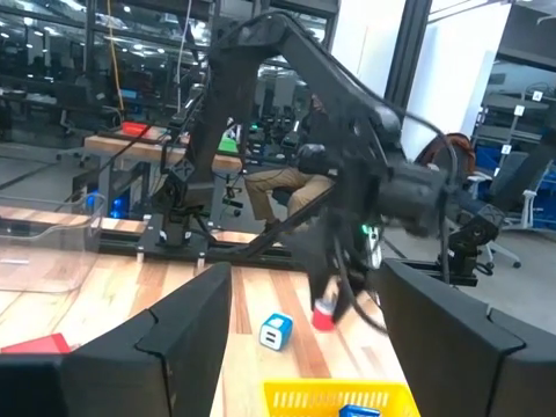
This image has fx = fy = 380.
With pixel x growing to the right, is the gripper's x-coordinate larger or smaller than the red block located at (50, 343)'s in the camera image? larger
If you trim the photo inward from its left edge, which gets cut off first, the red block located at (50, 343) or the blue block located at (277, 326)? the red block
